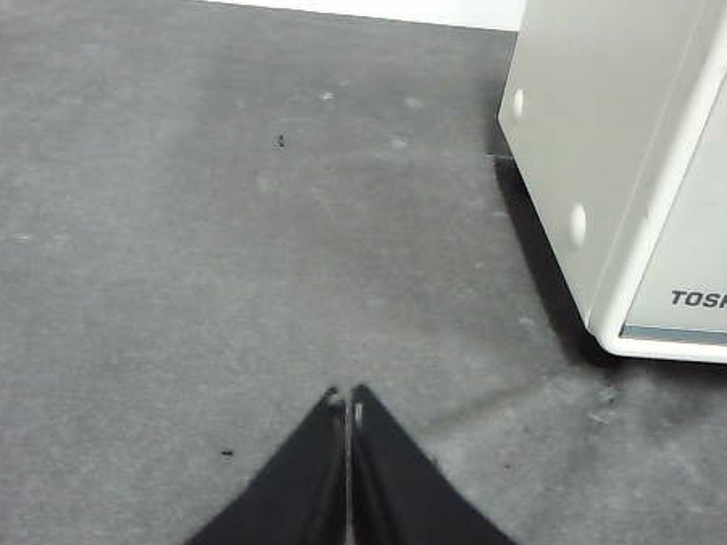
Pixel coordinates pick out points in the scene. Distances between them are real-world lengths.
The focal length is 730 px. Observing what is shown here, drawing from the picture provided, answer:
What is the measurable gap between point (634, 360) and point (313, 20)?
0.450 metres

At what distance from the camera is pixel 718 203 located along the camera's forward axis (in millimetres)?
246

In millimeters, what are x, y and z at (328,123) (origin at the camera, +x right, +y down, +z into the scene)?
(-23, -99, 477)

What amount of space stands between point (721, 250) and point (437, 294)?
12.4cm

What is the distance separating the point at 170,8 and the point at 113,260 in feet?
1.229

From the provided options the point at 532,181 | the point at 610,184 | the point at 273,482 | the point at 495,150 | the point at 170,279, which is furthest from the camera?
the point at 495,150

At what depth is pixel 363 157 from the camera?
445 millimetres

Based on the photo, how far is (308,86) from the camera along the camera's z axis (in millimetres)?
525

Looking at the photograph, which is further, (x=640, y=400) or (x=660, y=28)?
(x=640, y=400)

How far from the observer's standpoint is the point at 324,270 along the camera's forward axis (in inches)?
13.69

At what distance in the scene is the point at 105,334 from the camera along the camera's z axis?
0.297 metres

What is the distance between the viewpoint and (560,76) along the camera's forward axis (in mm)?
336

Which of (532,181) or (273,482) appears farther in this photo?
(532,181)

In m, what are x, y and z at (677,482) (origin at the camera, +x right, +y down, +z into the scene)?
(0.112, 0.075, 0.269)

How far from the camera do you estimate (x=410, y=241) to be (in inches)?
14.78

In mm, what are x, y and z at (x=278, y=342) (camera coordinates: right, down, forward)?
(-35, 29, 304)

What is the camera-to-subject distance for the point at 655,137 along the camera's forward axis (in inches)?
9.52

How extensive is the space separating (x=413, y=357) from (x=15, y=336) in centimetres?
15.9

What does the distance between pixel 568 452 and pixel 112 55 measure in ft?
1.407

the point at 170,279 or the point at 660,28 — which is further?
the point at 170,279

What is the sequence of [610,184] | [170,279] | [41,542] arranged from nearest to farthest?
[41,542]
[610,184]
[170,279]

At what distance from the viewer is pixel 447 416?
0.924 ft

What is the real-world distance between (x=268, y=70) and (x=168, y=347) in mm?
308
